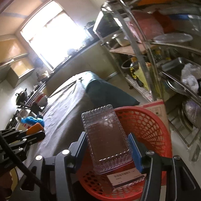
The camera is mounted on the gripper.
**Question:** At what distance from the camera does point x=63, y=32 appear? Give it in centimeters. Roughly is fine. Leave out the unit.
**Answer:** 168

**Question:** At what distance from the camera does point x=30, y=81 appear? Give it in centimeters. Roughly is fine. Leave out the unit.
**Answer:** 188

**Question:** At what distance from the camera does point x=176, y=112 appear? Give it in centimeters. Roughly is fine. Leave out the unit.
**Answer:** 56

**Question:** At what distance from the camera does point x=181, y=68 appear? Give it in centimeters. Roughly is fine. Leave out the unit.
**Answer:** 33

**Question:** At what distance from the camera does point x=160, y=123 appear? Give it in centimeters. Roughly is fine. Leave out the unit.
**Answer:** 16

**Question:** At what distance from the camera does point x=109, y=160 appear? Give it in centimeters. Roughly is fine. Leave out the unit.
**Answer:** 8

